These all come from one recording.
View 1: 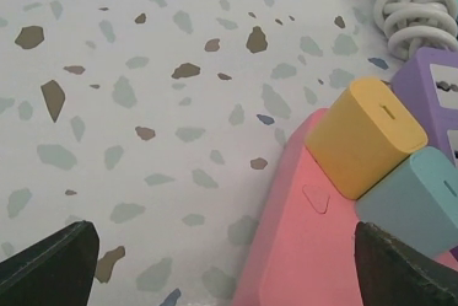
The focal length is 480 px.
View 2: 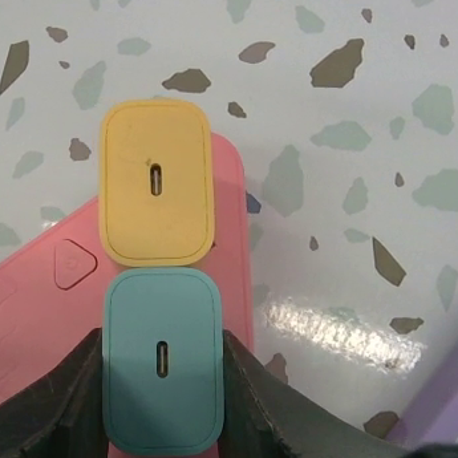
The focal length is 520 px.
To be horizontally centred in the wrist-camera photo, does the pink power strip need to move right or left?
Right.
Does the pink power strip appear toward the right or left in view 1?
Right.
